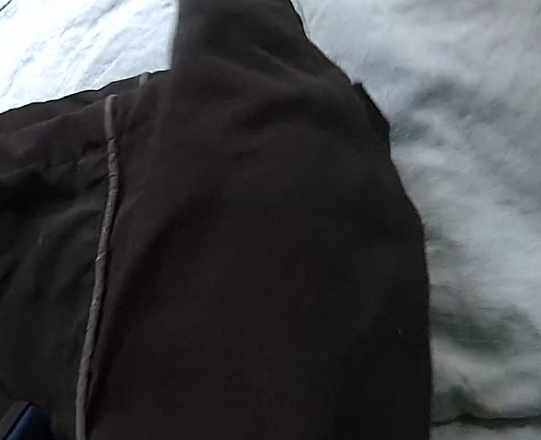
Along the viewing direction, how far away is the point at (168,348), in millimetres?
approximately 84 mm
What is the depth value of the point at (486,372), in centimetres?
approximately 10.3 cm
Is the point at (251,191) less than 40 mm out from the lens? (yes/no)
no
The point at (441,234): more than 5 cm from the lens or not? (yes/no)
yes
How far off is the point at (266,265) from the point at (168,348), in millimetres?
approximately 27 mm
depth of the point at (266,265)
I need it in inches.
approximately 3.4 in
